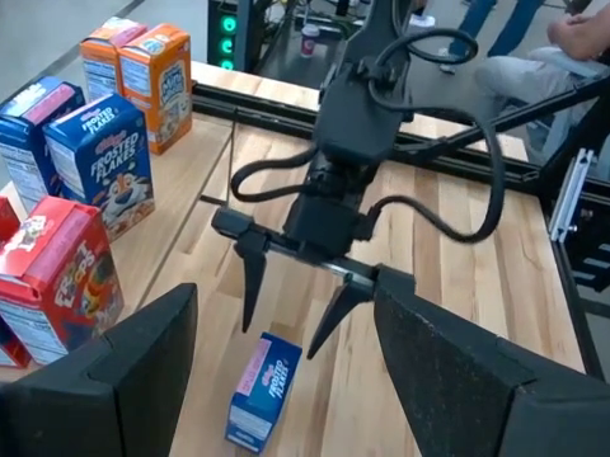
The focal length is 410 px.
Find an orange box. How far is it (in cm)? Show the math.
Location: (154, 57)
Opposite edges: (154, 28), (158, 153)
Span in pixels = sqrt((158 - 154)^2 + (153 - 28)^2) = 125 px
Real span: about 13.4 cm
Depth = focal length * real span / span in pixels = 410 * 13.4 / 125 = 44.0 cm
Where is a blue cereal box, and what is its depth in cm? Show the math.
Location: (52, 97)
Opposite edges: (16, 191), (47, 77)
Span in pixels = sqrt((47 - 16)^2 + (191 - 77)^2) = 118 px
Real span: about 10.7 cm
Depth = focal length * real span / span in pixels = 410 * 10.7 / 118 = 37.2 cm
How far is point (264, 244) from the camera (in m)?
0.364
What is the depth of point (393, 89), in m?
0.306
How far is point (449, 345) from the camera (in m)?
0.073
